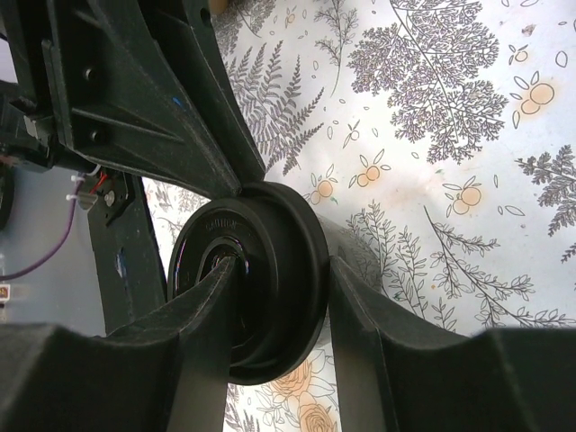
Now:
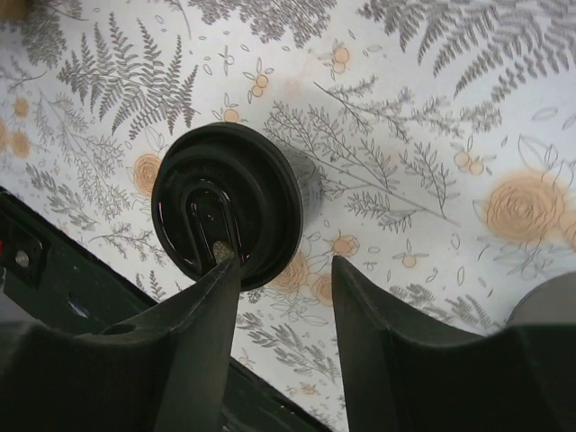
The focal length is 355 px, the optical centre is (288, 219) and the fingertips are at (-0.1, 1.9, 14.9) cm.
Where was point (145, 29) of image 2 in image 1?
[299, 67]
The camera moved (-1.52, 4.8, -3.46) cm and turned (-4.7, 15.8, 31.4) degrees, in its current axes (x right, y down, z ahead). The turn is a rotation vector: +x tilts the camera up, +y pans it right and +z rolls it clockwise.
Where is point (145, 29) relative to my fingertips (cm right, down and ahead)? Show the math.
In image 1: (299, 67)
Lens distortion: small
With the camera's turn undone = (299, 67) rotated by (4.7, -15.8, -31.4) degrees = (103, 68)
Parallax in x = 103 - 145 = -42 px
Pixels from centre = 103 - 288 = -185 px
Depth = (focal length × move right - pixels from centre × move ahead) / parallax = (355 × (-1.52) - (-185) × (-3.46)) / (-42) = (-539.6 - 640.1) / (-42) = -1179.7 / (-42) = 28.1 cm
Right of the camera ≈ -11.5 cm
Down from the camera ≈ -15.3 cm
From the fingertips = (right, down, depth) - fingertips = (-11.5, -15.3, 28.1) - (-0.1, 1.9, 14.9) = (-11.4, -17.2, 13.2) cm
Is that point where the fingertips would close? no
